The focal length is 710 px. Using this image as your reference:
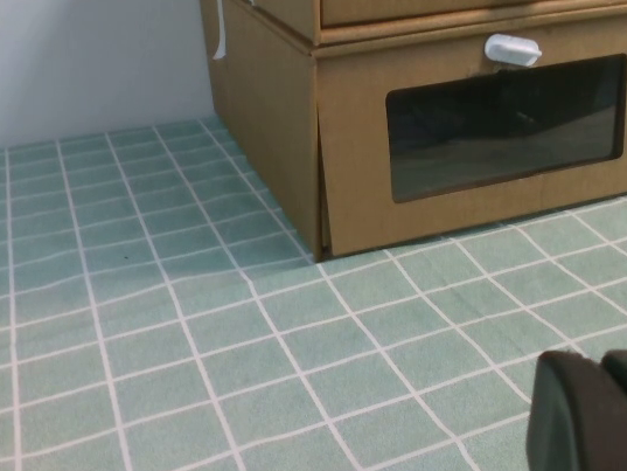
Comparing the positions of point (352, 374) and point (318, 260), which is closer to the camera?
point (352, 374)

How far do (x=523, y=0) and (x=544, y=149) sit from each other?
0.105 m

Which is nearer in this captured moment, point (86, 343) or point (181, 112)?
point (86, 343)

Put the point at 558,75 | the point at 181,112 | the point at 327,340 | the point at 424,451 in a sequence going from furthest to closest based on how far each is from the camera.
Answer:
the point at 181,112 > the point at 558,75 > the point at 327,340 > the point at 424,451

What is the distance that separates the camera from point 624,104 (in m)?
0.497

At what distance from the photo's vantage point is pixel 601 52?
473 mm

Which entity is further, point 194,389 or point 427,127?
point 427,127

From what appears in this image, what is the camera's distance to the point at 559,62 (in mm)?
467

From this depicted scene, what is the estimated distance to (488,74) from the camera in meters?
0.454

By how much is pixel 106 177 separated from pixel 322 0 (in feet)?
1.038

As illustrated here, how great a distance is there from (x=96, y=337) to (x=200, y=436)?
0.116m

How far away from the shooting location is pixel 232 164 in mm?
650

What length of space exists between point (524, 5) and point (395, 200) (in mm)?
144

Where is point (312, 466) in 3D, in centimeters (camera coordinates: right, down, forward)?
(-0.1, 10.6, 32.3)

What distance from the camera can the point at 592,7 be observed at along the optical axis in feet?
1.494

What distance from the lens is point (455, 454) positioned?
1.061 ft

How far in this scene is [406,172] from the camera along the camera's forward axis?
46.8 centimetres

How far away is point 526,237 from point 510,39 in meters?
0.134

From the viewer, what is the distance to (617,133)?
0.507m

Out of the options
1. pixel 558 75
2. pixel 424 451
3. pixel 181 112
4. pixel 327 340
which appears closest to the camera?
pixel 424 451

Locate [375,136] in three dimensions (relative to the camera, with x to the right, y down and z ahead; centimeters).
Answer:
(3.9, -6.3, 44.8)

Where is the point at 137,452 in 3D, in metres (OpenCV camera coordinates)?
(-0.084, 0.104, 0.340)

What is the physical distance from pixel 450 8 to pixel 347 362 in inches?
8.65
